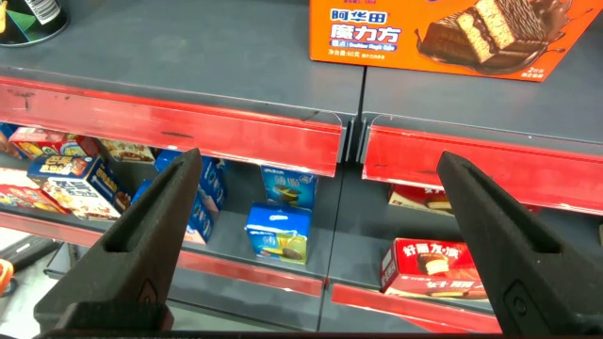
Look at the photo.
After flipping this image so left swaps with right, is the small red box located at (x=39, y=141) on the left or right?
(A) left
(B) right
B
Is the strip of image to the left of the orange box located at (x=505, y=39) wider than the strip to its right?
(A) no
(B) yes
B
